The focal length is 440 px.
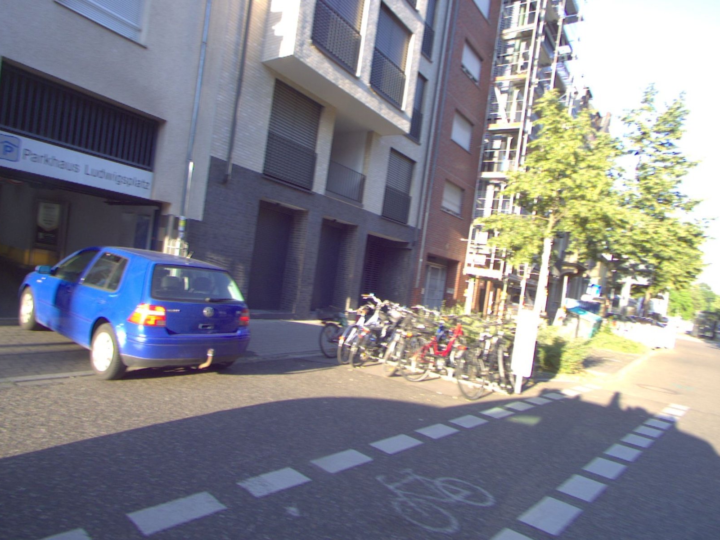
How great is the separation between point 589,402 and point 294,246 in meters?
7.98

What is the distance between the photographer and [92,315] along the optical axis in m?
5.15

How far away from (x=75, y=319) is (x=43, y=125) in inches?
146

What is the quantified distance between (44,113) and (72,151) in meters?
0.64

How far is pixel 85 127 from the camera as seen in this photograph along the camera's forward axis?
9.05 m

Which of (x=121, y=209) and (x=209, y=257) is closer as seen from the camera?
(x=209, y=257)

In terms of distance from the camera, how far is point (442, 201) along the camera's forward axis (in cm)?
1793

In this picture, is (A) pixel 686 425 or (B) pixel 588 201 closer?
(A) pixel 686 425

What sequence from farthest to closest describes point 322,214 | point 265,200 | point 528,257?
1. point 322,214
2. point 265,200
3. point 528,257

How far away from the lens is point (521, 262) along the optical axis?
10.5m

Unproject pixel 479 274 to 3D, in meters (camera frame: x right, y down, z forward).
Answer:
(5.11, 0.18, 18.93)

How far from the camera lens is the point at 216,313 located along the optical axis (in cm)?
520

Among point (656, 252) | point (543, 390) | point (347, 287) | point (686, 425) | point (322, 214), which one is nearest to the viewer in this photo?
point (686, 425)

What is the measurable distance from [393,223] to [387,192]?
1052 millimetres

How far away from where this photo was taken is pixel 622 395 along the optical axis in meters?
8.27

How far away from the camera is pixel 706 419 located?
281 inches

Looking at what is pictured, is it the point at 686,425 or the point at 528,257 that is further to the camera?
the point at 528,257

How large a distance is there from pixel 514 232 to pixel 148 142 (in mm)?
8992

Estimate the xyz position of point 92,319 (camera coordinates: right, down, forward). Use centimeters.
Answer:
(-313, 55, 517)

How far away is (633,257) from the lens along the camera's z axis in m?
18.6

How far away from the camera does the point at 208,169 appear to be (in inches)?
369

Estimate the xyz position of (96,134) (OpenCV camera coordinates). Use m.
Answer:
(-5.37, -2.65, 9.09)

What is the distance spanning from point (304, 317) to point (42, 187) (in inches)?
255
